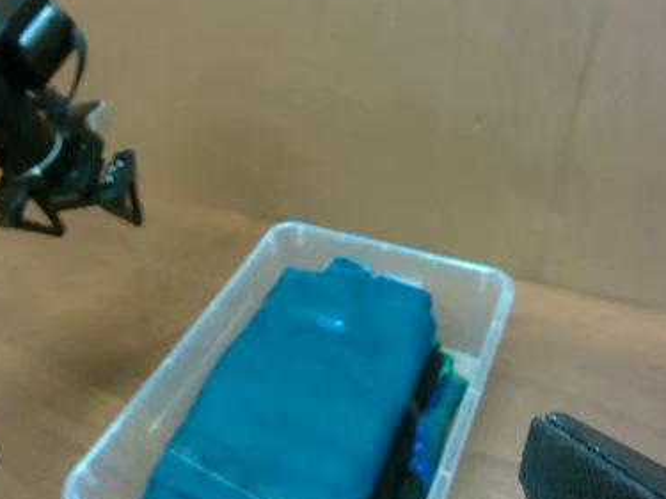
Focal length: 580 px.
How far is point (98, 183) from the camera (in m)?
0.52
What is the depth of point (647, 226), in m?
0.64
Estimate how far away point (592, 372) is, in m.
0.63
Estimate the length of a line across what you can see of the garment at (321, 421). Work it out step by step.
Physical size: about 17.7 cm
Opposite edges: (210, 374), (388, 450)
Apparent size = sqrt((388 - 210)^2 + (450 - 374)^2) = 194 px
